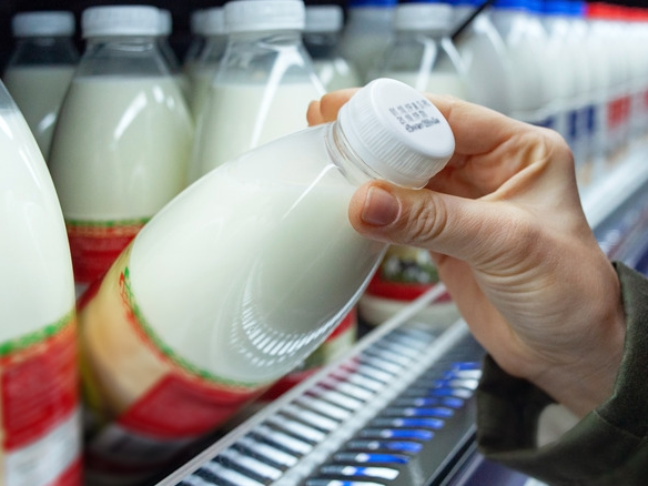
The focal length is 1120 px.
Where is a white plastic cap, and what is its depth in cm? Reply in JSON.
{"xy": [397, 132], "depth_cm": 38.9}
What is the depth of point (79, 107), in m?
0.481
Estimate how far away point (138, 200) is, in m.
0.485
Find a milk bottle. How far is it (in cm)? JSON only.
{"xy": [246, 273], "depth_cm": 42.1}
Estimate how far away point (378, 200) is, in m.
0.397
